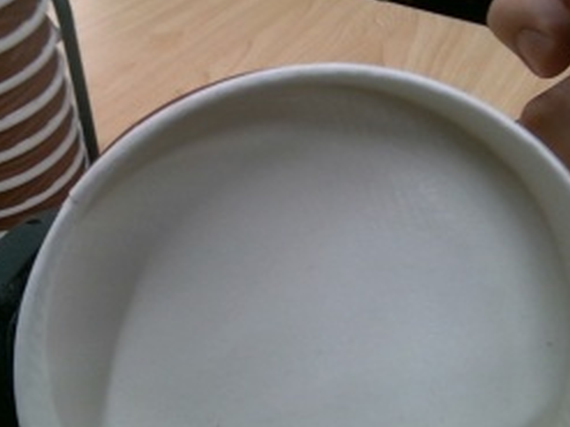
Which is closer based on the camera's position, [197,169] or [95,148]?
[197,169]

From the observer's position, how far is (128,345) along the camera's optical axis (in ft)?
0.258

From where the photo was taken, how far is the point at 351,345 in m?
0.083

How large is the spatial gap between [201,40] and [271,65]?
0.073 meters

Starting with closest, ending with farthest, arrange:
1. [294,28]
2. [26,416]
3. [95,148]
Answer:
[26,416] < [95,148] < [294,28]

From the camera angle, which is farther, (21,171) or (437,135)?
(21,171)

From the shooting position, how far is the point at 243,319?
8.1 centimetres

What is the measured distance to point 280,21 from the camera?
473 mm

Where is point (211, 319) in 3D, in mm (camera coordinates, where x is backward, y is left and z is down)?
(-81, 12, 17)

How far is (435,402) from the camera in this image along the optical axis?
0.084 metres

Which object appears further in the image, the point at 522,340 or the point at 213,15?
the point at 213,15

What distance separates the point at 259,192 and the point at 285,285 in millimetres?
16

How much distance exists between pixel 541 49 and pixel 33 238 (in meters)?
0.134

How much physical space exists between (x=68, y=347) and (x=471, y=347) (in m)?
0.064

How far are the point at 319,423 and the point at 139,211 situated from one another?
45mm

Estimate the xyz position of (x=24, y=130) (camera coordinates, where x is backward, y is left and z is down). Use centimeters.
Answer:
(-19.3, 10.7, -3.4)

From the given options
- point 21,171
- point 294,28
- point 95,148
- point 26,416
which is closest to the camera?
point 26,416

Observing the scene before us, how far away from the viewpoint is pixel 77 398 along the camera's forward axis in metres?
0.075

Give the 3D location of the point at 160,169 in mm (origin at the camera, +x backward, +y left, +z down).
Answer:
(-76, 19, -7)

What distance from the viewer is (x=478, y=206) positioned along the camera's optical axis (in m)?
0.084

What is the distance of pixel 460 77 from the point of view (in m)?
0.418

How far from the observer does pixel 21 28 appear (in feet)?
0.573

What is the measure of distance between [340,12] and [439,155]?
1.478 ft
